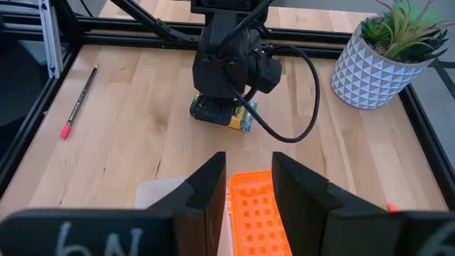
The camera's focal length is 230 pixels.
**Question:** Do you know how far the fingertips are from the orange lid at (253, 212)?
[A] 157 mm
[B] 265 mm
[C] 94 mm
[D] 445 mm
**Answer:** B

